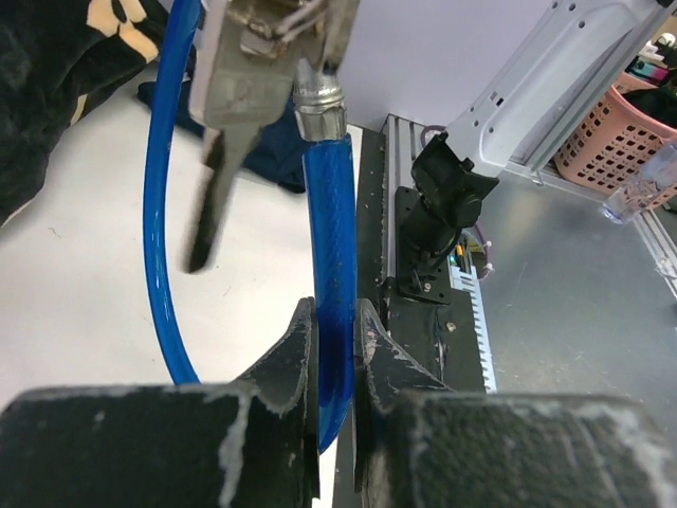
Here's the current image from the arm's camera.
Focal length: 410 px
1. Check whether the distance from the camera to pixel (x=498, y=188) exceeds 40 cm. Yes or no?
Yes.
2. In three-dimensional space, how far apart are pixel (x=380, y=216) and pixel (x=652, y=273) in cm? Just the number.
49.4
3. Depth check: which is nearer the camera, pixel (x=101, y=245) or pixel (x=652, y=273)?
pixel (x=101, y=245)
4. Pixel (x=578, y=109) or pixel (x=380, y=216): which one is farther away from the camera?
pixel (x=578, y=109)
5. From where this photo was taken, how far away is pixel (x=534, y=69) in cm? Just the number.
37.0
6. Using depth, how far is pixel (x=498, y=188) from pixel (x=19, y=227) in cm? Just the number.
67.2
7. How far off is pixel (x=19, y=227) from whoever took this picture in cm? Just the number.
39.7
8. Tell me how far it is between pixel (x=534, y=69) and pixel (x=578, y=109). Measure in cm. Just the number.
41.4
